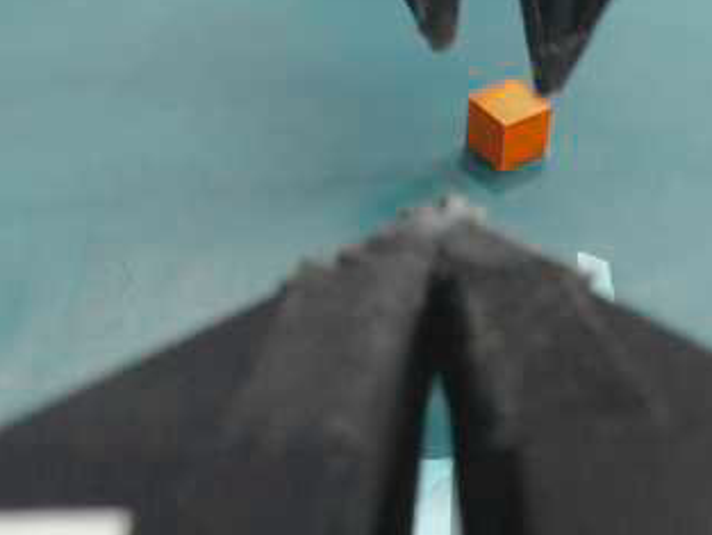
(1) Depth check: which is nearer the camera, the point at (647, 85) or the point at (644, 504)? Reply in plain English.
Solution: The point at (644, 504) is closest.
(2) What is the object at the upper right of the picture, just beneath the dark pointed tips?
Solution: It is a small orange cube.
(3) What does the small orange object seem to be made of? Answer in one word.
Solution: Wood
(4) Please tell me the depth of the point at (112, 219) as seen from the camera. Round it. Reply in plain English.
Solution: 21 in or so.
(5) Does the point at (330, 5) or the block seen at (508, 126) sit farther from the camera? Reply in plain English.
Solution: The point at (330, 5) is more distant.
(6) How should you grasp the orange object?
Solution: Grip it by two opposite sides.
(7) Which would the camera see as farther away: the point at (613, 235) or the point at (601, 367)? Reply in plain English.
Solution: The point at (613, 235) lies farther out.
